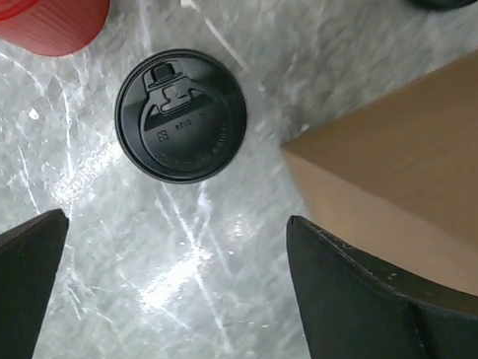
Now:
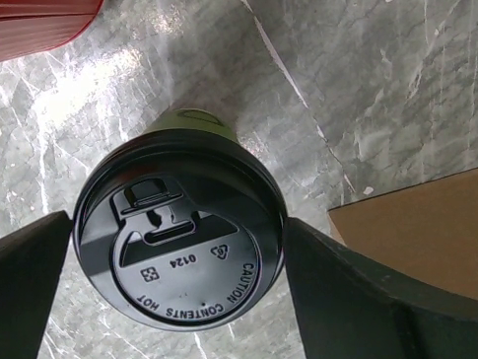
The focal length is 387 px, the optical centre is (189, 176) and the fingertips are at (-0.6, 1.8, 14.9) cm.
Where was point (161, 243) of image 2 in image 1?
[169, 114]
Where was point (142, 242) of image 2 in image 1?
[158, 113]
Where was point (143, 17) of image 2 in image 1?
[133, 25]
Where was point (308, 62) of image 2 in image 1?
[243, 41]
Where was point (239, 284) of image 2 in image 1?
[218, 140]
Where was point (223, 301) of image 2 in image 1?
[209, 152]
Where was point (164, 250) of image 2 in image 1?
[171, 118]
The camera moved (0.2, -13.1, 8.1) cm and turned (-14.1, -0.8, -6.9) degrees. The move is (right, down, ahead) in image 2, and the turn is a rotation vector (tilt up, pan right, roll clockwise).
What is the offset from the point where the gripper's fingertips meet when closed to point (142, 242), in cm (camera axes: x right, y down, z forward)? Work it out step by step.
In image 1: (158, 113)
Lens distortion: small
With the camera's turn undone = (158, 113) rotated by (14.1, 0.8, 6.9) degrees = (176, 6)
Parallax in y = 6 - 242 = -236 px
Pixels from centre = 6 - 176 = -170 px
Depth = (focal length × move down - pixels from centre × move ahead) / parallax = (387 × (-13.1) - (-170) × 8.1) / (-236) = (-5069.7 - (-1377)) / (-236) = -3692.7 / (-236) = 15.6 cm
Right of the camera = (x - centre x) × depth / focal length = (142 - 189) × 15.6 / 387 = -1.9 cm
Down from the camera = (y - centre y) × depth / focal length = (242 - 176) × 15.6 / 387 = 2.7 cm
Offset = (right, down, depth) - fingertips = (-1.9, 2.7, 15.6) - (-0.6, 1.8, 14.9) = (-1.3, 0.9, 0.7) cm
Would the fingertips close on that exact spot? maybe
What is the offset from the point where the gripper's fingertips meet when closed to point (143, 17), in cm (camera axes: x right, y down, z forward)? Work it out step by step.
In image 1: (133, 25)
Lens distortion: small
With the camera's turn undone = (133, 25) rotated by (14.1, 0.8, 6.9) degrees = (158, -105)
Parallax in y = -105 - 17 = -122 px
Pixels from centre = -105 - 176 = -281 px
Depth = (focal length × move down - pixels from centre × move ahead) / parallax = (387 × (-13.1) - (-281) × 8.1) / (-122) = (-5069.7 - (-2276.1)) / (-122) = -2793.6 / (-122) = 22.9 cm
Right of the camera = (x - centre x) × depth / focal length = (143 - 189) × 22.9 / 387 = -2.7 cm
Down from the camera = (y - centre y) × depth / focal length = (17 - 176) × 22.9 / 387 = -9.4 cm
Offset = (right, down, depth) - fingertips = (-2.7, -9.4, 22.9) - (-0.6, 1.8, 14.9) = (-2.1, -11.2, 8.0) cm
Would the fingertips close on that exact spot? no
